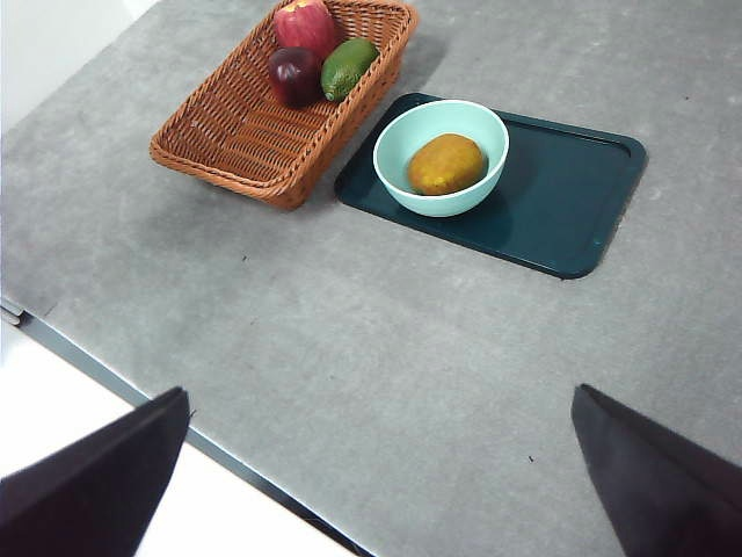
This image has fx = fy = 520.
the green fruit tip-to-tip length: 73 mm
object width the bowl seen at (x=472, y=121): 115 mm
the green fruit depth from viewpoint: 557 mm
